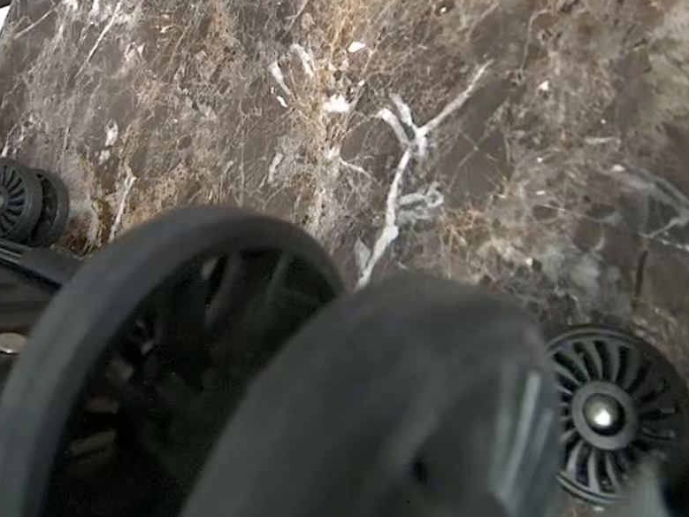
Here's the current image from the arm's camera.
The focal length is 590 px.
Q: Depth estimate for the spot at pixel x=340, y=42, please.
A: 31.2 cm
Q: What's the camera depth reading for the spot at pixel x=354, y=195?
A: 30.1 cm
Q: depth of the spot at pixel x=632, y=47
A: 25.6 cm
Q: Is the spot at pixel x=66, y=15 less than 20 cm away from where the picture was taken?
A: Nope
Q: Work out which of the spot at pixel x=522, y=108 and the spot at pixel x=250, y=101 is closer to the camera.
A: The spot at pixel x=522, y=108
